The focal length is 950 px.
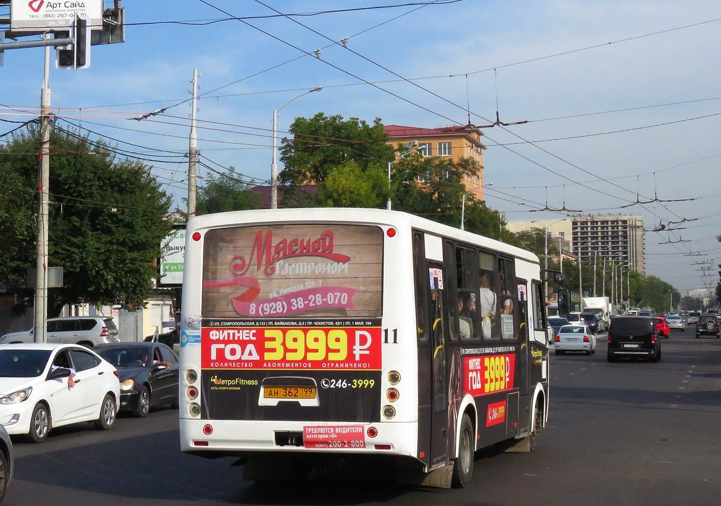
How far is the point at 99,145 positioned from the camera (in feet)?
122

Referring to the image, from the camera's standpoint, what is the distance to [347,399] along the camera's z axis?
841cm

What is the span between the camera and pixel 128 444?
13.7 meters

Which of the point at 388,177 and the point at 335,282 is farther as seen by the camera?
the point at 388,177

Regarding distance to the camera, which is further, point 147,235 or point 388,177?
point 388,177

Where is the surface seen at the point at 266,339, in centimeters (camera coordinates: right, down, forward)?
(-86, 79, 871)

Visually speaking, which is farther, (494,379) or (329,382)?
(494,379)

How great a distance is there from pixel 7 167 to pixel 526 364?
26513 mm

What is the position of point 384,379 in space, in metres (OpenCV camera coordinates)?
(0.21, 1.11, 8.32)

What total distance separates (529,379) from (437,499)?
3776mm

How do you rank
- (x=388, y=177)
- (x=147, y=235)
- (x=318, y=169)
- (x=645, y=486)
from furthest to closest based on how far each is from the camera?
(x=318, y=169) → (x=388, y=177) → (x=147, y=235) → (x=645, y=486)

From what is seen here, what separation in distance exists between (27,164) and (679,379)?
1021 inches

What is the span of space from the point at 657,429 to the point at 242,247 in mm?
9390

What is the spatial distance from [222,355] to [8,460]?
2.17m

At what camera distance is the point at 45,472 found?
36.1 feet

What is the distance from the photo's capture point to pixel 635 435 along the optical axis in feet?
48.3

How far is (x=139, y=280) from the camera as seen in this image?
3932 centimetres

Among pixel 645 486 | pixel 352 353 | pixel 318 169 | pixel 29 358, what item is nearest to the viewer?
pixel 352 353

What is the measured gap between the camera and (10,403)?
43.8 ft

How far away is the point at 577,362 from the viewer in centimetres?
3917

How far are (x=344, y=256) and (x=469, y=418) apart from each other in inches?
97.5

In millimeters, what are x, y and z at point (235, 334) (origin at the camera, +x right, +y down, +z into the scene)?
(-1157, 755, 8811)

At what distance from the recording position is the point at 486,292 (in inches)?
428
